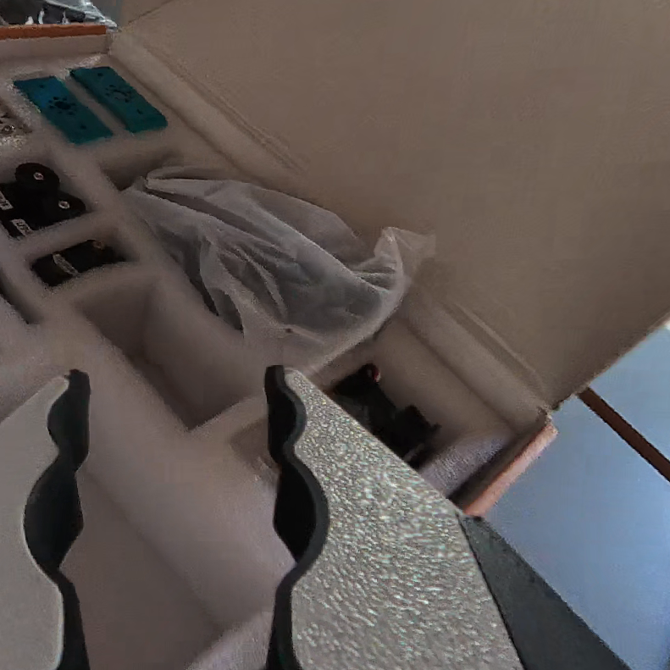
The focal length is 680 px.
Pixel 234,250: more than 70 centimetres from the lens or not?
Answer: no
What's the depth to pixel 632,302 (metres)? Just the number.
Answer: 0.368
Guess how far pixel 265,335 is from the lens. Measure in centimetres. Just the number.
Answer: 25.5
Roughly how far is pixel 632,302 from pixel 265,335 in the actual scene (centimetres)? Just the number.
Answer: 19.7
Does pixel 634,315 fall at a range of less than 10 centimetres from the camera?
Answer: no
